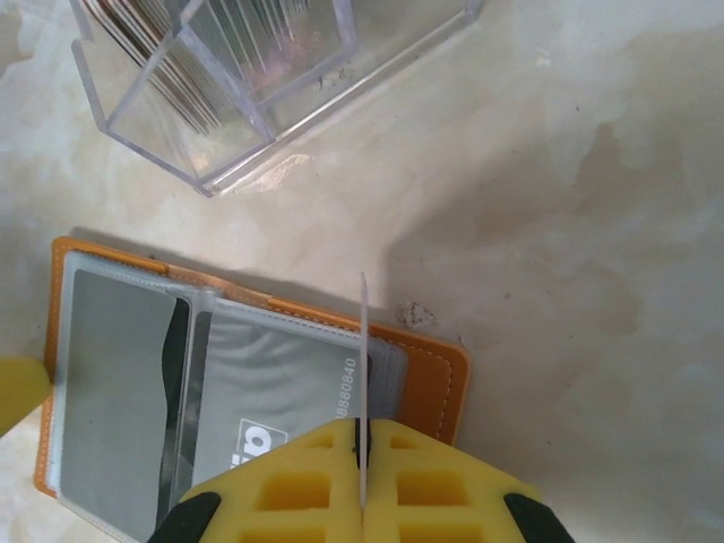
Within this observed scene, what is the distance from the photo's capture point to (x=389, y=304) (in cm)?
11.7

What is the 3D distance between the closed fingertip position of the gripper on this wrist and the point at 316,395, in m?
0.03

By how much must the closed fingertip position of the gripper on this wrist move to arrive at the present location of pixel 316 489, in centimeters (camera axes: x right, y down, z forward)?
(-0.8, -0.1, -2.2)

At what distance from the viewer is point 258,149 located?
0.13m

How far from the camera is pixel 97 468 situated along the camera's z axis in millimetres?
154

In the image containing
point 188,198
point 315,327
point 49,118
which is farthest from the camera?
point 49,118

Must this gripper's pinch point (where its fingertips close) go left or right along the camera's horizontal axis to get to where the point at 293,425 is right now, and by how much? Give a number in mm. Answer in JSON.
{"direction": "left", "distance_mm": 19}

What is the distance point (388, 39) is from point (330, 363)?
0.277 ft

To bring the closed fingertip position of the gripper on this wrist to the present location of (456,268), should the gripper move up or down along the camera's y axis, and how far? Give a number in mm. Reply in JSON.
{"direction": "up", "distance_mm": 37}

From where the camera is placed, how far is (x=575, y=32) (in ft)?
0.31

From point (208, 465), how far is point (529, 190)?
0.12 metres

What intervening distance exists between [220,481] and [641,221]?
0.309 feet

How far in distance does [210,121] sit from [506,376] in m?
0.10

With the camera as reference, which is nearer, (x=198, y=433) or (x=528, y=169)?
(x=528, y=169)

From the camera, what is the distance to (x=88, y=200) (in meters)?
0.17

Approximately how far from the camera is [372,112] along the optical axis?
116 mm

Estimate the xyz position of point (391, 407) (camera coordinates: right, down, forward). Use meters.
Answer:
(0.007, 0.033, 0.112)

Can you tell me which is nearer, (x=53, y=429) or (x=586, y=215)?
(x=586, y=215)

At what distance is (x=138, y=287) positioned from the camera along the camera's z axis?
141 mm

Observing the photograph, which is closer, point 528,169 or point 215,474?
point 528,169

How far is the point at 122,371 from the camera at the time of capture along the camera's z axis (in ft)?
0.48

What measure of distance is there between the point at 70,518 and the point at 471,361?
0.18 m

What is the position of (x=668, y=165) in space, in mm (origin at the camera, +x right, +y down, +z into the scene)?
(62, -23, 90)

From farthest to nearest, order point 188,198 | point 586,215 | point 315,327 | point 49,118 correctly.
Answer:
point 49,118
point 188,198
point 315,327
point 586,215

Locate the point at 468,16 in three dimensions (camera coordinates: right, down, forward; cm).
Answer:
(2.5, -6.2, 10.4)

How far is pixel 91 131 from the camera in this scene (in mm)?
165

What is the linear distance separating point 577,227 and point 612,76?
3.2 centimetres
